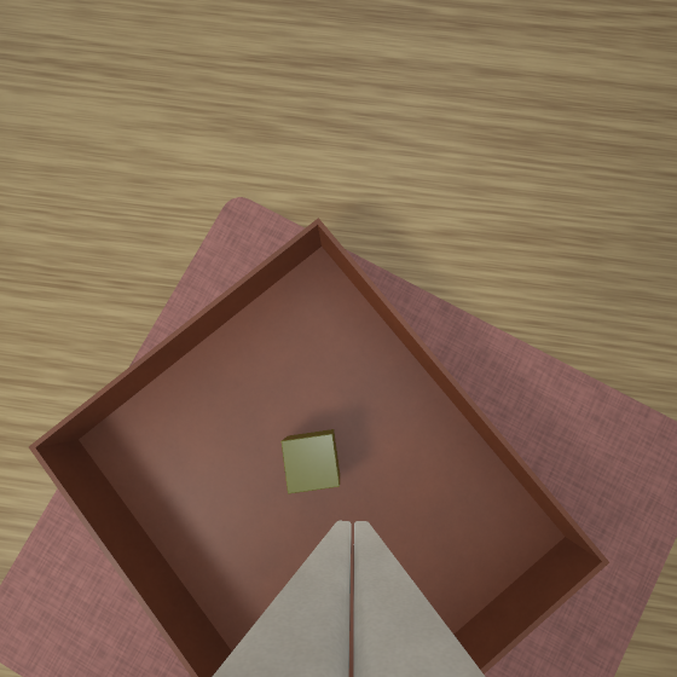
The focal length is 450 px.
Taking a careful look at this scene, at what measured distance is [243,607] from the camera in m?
0.264

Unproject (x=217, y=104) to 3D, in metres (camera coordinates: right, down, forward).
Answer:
(-0.083, -0.161, 0.307)

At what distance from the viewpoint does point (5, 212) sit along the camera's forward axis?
30.1 centimetres

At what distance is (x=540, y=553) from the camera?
26.5 cm

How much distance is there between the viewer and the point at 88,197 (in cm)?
30.1

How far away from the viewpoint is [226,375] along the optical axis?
280 millimetres

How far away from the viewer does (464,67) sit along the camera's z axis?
307 mm

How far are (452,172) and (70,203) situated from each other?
0.845ft

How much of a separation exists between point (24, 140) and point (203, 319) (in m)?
0.195

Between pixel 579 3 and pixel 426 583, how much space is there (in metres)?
0.398

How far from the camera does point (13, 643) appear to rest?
26.7cm

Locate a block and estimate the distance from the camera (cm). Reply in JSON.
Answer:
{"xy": [311, 461], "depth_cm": 24.5}

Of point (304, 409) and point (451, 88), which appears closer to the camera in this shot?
point (304, 409)

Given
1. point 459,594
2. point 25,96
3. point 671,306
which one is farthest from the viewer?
point 25,96

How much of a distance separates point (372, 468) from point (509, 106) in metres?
0.256

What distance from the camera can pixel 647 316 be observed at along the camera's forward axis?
285 mm

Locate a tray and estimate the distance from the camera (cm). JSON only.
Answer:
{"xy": [219, 473], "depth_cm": 27.3}

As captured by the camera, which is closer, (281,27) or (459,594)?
(459,594)

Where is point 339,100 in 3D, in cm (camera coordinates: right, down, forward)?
(0.0, -16.3, 30.6)
